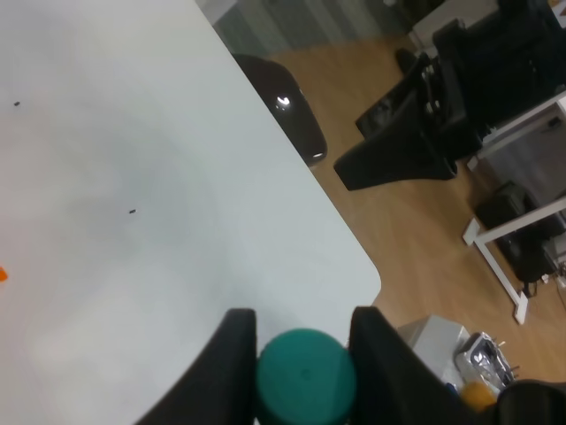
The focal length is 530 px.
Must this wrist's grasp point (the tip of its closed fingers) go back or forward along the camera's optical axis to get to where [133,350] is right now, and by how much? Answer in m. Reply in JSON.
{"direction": "forward", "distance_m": 0.176}

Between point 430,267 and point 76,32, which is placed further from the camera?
point 430,267

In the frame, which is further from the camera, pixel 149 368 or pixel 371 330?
pixel 149 368

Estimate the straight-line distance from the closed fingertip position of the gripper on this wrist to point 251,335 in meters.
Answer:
0.02

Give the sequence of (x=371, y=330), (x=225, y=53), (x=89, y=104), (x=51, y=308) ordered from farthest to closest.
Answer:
1. (x=225, y=53)
2. (x=89, y=104)
3. (x=51, y=308)
4. (x=371, y=330)

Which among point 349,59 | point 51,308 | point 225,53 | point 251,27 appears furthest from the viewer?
point 349,59

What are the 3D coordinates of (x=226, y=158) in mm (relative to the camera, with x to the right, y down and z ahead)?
(-49, -45, 428)

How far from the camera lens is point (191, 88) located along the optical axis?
0.44 metres

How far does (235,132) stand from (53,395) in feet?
0.84

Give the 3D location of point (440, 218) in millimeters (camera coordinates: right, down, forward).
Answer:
(686, 13, 2408)

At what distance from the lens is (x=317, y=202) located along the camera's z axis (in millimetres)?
488

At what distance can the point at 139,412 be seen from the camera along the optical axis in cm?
28.7

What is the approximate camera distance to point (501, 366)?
92.0 cm

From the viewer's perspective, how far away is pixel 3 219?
28.4cm

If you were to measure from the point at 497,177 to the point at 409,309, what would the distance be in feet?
5.56

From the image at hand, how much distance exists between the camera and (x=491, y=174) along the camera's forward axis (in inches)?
122.75

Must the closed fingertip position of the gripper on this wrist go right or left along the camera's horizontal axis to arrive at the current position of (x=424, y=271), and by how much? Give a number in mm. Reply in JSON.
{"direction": "right", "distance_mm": 528}

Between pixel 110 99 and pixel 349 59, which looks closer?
pixel 110 99

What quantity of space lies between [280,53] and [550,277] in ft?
6.78

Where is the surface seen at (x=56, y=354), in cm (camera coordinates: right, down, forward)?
(-11.5, 6.9, 27.0)

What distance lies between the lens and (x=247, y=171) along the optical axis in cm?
43.9

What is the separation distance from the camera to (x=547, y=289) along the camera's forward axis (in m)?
2.94

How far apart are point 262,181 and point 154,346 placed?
181mm

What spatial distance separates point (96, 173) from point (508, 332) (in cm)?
234.5

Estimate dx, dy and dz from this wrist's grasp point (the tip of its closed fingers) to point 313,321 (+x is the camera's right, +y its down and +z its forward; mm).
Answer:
(17, 52, 289)

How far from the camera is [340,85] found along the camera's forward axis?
220.6cm

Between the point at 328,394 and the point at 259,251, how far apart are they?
1.037 feet
